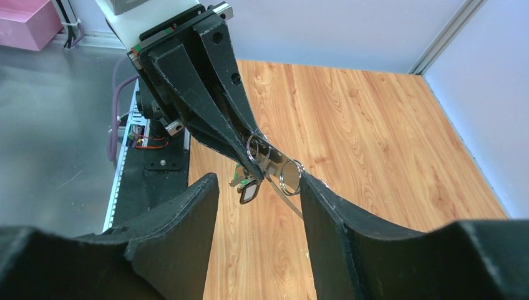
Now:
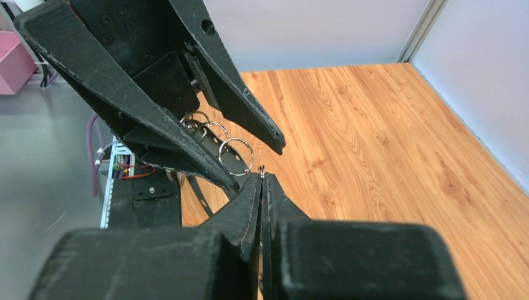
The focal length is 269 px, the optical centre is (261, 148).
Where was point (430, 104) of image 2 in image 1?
[433, 119]
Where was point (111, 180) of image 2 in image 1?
[126, 148]
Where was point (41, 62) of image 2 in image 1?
[67, 23]
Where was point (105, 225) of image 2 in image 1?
[116, 189]
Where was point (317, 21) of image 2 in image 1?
[339, 22]
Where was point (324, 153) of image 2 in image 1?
[327, 151]
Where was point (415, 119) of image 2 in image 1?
[418, 132]
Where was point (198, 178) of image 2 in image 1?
[206, 157]
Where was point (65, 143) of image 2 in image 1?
[84, 106]
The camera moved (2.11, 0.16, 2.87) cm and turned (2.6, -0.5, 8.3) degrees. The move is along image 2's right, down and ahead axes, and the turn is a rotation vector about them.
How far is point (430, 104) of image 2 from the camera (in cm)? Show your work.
Match in image 1: (433, 119)
Lens distortion: small
Corrected for the turn = (433, 119) rotated by (-2.6, 0.5, -8.3) degrees = (430, 106)
Shift in y = 106 - 104 = 2 px, too small to triangulate
Estimated depth ≈ 71.6 cm
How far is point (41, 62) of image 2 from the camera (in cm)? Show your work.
Match in image 1: (67, 23)
Lens distortion: small
Corrected for the turn = (67, 23) rotated by (-2.6, 0.5, -8.3) degrees = (59, 66)
Shift in x = 59 - 41 = 18 px
Pixels from centre = 59 - 261 = -202 px
Depth = (focal length · move right - pixels from centre · move ahead) / shift = (269 · 2.11 - (-202) · 2.87) / 18 = (567.59 - (-579.74)) / 18 = 1147.33 / 18 = 63.7 cm
